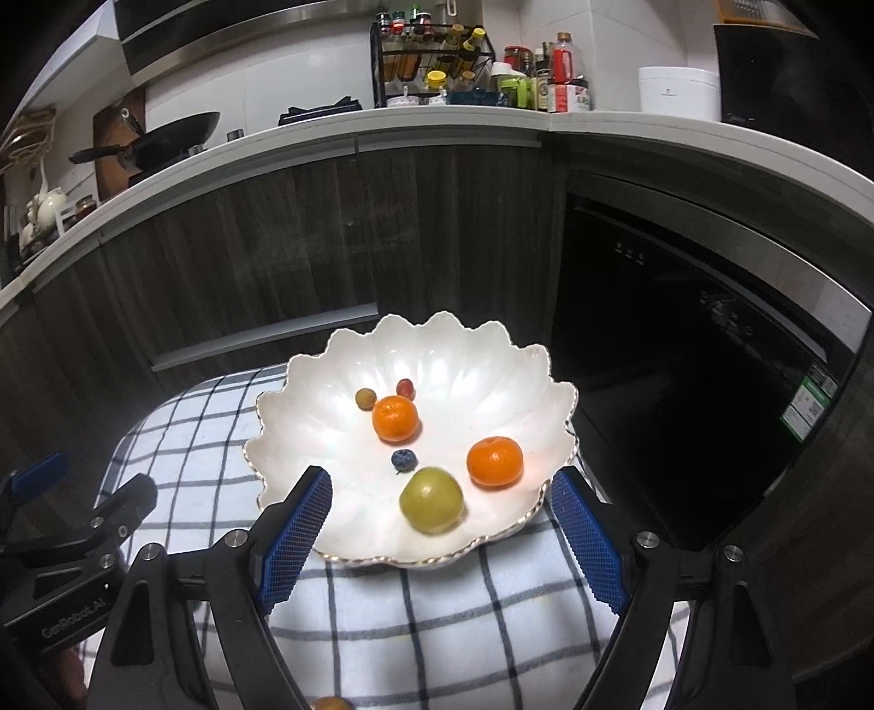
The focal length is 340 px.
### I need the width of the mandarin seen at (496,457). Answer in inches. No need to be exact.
About 2 inches.

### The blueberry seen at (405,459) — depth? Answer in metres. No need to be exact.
About 0.29 metres.

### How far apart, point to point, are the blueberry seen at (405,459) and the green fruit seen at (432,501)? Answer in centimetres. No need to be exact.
About 7 centimetres.

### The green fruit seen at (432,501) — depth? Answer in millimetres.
About 228 millimetres.

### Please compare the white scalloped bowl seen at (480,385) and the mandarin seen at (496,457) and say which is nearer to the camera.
The mandarin.

